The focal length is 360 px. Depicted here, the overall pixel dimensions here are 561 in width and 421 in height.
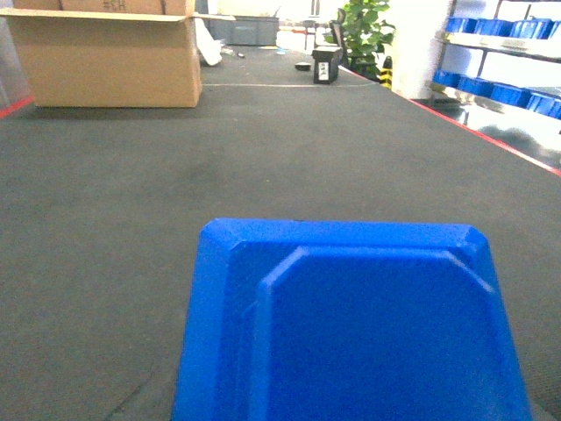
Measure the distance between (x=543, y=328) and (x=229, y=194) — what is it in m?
0.470

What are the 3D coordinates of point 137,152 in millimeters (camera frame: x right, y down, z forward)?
(-326, -145, 763)

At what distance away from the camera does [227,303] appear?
0.068 metres

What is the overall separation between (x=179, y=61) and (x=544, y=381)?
1056 mm

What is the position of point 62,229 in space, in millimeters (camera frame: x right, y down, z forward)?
(-319, 14, 499)

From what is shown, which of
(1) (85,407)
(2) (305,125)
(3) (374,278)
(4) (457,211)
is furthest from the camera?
(2) (305,125)

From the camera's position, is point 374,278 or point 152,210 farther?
point 152,210

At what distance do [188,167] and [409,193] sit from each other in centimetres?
42.6

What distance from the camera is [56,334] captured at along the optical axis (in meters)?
0.343

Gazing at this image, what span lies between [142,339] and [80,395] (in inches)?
2.57

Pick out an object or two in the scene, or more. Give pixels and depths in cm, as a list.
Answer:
- dark mat (263,149): 80.6 cm

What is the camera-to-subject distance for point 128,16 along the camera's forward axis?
0.856m

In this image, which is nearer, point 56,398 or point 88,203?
point 56,398

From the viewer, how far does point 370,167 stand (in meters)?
0.743

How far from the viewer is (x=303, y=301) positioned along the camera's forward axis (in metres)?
0.060

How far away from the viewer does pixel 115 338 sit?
1.125ft

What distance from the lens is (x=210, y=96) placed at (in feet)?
4.024

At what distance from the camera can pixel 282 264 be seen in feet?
0.200
